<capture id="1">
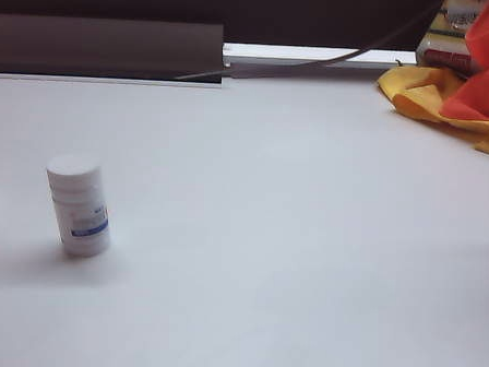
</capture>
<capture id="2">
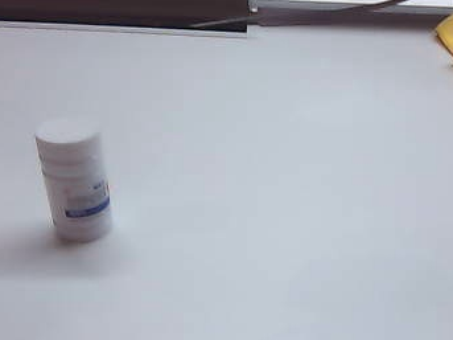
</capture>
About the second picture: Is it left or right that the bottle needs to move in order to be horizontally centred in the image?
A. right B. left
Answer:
A. right
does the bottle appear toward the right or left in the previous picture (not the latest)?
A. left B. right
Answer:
A. left
